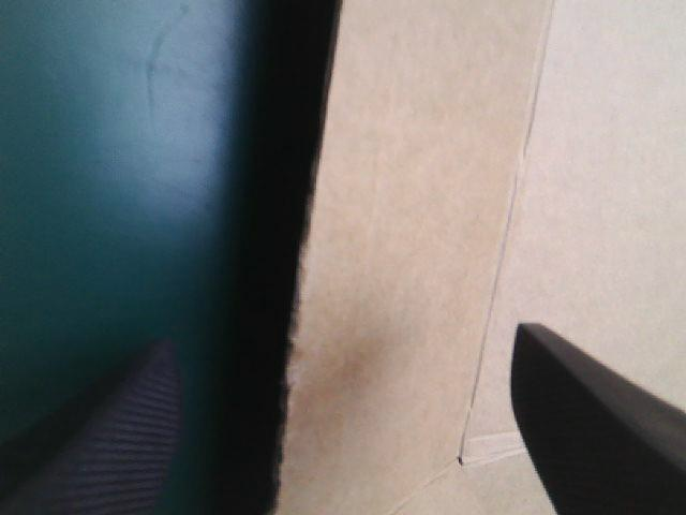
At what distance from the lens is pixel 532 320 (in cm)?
19.7

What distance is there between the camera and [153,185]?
0.129 metres

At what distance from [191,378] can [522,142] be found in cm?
12.7

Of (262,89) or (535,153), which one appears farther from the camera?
(535,153)

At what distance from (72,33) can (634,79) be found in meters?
0.185

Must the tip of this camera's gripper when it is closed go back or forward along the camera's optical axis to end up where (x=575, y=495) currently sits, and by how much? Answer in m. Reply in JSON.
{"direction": "back", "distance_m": 0.026}

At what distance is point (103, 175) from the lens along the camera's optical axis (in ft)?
0.407

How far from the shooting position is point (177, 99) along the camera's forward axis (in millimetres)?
127

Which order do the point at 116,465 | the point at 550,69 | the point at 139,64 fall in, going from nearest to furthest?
the point at 116,465
the point at 139,64
the point at 550,69

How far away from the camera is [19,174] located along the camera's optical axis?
0.116m

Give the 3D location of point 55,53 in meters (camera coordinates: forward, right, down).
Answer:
(0.116, -0.061, -0.038)

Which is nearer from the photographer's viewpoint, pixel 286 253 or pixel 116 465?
pixel 116 465

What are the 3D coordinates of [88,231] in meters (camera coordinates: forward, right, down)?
(0.125, -0.058, 0.000)

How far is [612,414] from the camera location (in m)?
0.081

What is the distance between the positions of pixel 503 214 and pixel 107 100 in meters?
0.123

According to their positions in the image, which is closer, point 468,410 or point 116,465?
point 116,465

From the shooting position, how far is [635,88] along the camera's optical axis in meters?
0.198

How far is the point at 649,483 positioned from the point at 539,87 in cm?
13.4

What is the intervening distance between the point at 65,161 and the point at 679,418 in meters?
0.126

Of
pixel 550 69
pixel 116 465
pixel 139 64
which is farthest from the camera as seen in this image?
pixel 550 69

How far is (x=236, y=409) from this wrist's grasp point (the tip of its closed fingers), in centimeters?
4.7

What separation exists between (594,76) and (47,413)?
19.6cm

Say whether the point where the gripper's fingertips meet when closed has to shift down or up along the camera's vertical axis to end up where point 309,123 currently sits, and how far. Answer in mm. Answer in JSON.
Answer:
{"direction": "up", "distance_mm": 60}

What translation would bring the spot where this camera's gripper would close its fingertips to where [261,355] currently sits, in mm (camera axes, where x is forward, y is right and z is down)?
(30, -24, 4)

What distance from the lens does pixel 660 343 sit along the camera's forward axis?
0.239 m

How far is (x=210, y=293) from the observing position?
140 millimetres

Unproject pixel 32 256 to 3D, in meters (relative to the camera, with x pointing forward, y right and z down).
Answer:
(0.120, -0.069, 0.006)
